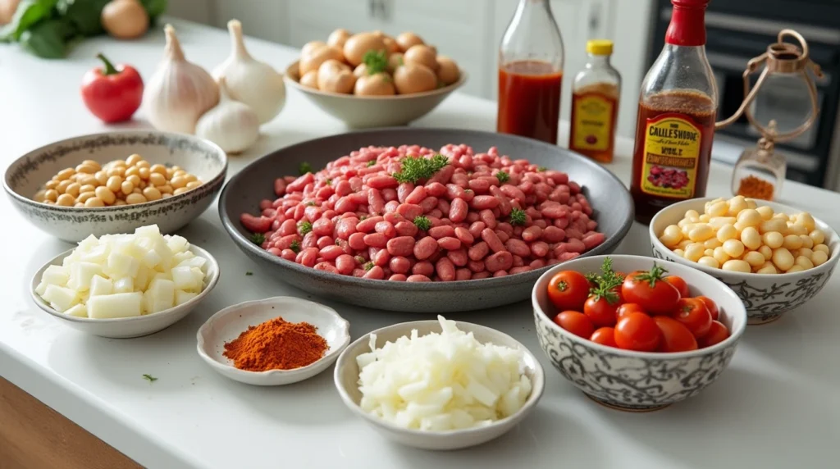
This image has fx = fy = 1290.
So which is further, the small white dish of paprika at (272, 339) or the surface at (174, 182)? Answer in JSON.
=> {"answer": "surface at (174, 182)"}
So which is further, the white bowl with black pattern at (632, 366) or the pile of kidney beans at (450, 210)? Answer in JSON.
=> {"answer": "pile of kidney beans"}
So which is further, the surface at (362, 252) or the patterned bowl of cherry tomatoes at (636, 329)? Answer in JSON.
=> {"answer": "surface at (362, 252)"}
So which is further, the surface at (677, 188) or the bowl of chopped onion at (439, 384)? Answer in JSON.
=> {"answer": "surface at (677, 188)"}
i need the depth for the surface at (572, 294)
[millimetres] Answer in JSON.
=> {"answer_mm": 978}
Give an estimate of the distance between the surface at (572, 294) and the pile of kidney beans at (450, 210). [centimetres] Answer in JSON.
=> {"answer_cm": 18.1}
